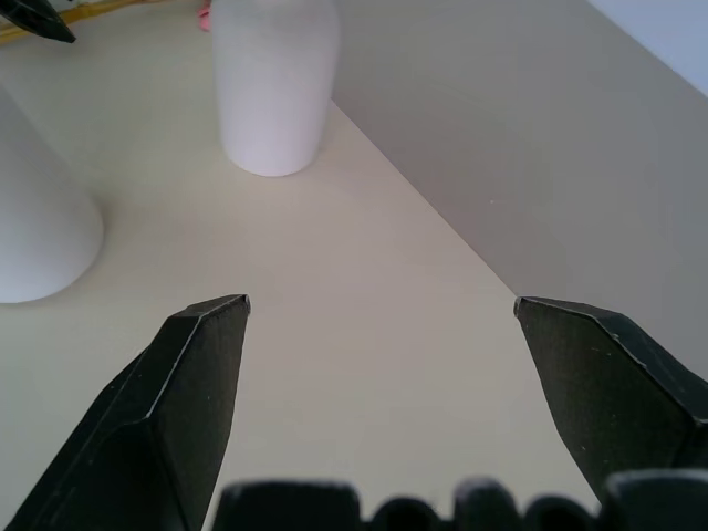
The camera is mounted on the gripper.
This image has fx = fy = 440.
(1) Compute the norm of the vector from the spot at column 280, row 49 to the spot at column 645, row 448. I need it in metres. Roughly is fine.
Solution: Approximately 0.25 m.
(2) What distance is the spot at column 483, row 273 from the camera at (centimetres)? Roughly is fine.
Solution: I'd estimate 34 cm.
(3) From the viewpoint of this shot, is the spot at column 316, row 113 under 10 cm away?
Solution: No.
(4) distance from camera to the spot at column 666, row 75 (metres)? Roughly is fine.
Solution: The depth is 0.56 m.
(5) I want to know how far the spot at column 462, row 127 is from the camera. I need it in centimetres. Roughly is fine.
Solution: I'd estimate 42 cm.
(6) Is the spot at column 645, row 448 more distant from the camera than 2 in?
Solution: Yes.
